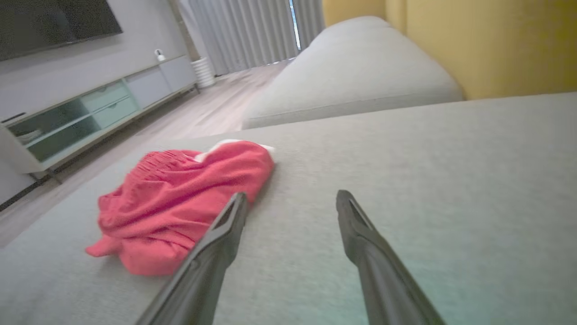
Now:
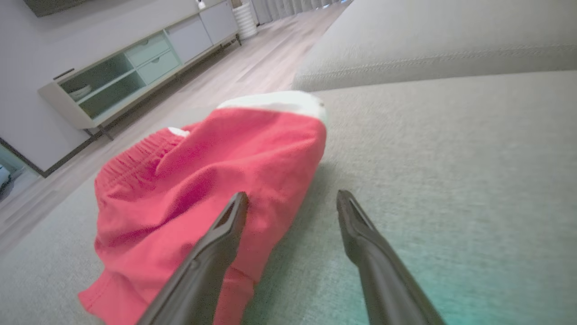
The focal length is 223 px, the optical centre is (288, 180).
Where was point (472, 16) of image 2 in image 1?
[360, 77]
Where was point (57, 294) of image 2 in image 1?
[51, 270]
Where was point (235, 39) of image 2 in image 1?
[194, 88]
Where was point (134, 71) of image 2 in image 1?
[90, 116]
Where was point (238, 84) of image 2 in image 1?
[197, 127]
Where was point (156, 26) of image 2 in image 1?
[114, 75]
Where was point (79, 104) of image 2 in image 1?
[27, 148]
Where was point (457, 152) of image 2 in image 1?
[317, 151]
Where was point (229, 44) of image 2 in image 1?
[187, 92]
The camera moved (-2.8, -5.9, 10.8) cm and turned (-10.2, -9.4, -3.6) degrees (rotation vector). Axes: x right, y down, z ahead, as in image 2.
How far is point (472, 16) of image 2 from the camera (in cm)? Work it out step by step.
Match in image 1: (360, 77)
Lens distortion: too large to triangulate
Depth by eye: about 35.4 cm
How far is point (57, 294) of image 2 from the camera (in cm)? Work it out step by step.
Match in image 1: (51, 270)
Lens distortion: too large to triangulate
Depth by eye: about 18.1 cm
